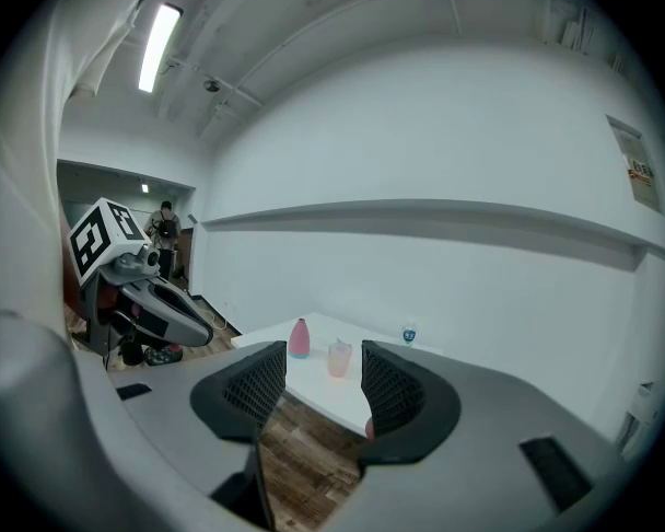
The container at (300, 339) is at a depth of 59.1 cm.
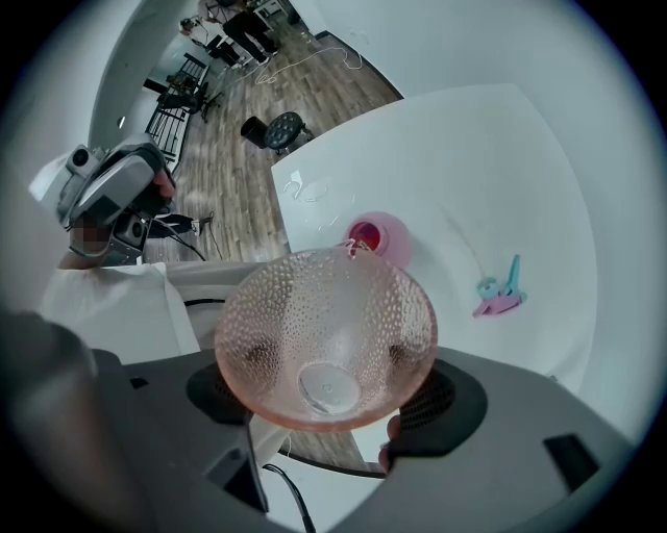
Pixel (315, 135) is at a depth of 112.7 cm.
